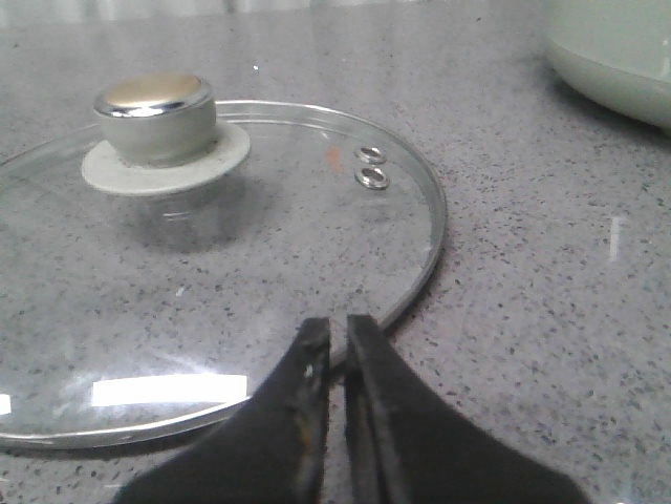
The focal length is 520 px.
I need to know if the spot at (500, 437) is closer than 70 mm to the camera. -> No.
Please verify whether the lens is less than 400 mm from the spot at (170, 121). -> Yes.
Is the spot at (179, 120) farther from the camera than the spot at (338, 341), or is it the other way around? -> The spot at (179, 120).
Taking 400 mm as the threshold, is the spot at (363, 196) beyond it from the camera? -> No.
